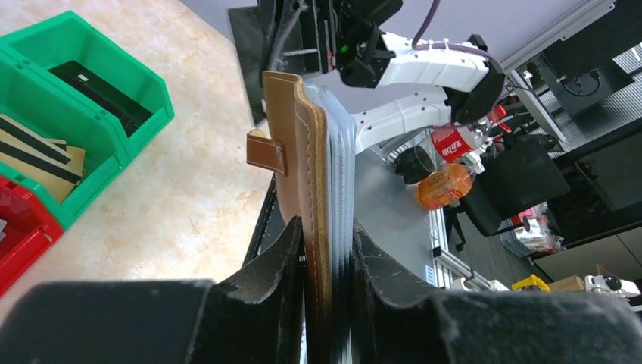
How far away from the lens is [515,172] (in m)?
2.68

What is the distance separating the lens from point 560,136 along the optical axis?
100.9 cm

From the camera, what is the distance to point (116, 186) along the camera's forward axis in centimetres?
45.1

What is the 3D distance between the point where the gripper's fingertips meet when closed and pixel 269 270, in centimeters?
6.5

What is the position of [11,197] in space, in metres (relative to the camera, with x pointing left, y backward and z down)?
(0.305, -0.314, 0.015)

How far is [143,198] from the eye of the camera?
46.8cm

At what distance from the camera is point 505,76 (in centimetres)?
51.0

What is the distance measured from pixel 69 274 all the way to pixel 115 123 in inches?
7.28

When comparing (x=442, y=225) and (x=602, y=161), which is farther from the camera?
(x=602, y=161)

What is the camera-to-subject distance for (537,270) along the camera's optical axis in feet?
13.55

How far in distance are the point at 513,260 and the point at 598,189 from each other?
59.72 inches

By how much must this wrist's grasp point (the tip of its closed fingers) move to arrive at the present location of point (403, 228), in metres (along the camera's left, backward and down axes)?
(-0.211, -0.741, 0.107)

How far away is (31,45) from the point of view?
1.304ft

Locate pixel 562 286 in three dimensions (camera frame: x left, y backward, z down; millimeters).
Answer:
(-2637, -3614, 1164)

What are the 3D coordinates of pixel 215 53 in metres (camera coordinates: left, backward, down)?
(0.248, -0.727, -0.287)

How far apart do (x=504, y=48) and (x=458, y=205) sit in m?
2.10

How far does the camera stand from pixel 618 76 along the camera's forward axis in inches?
153.64

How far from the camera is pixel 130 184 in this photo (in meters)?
0.46

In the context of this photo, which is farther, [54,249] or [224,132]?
[224,132]

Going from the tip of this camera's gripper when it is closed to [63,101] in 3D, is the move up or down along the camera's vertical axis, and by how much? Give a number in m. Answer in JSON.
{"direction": "up", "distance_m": 0.114}

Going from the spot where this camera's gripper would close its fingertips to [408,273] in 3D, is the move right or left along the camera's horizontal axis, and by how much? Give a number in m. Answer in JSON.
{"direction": "right", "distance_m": 0.022}

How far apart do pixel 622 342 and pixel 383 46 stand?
47.4 cm

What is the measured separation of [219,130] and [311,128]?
0.57 metres

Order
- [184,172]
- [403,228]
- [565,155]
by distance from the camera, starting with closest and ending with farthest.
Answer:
[184,172] < [403,228] < [565,155]

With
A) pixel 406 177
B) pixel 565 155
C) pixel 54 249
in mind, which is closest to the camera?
pixel 54 249

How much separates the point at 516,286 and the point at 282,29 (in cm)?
360.7
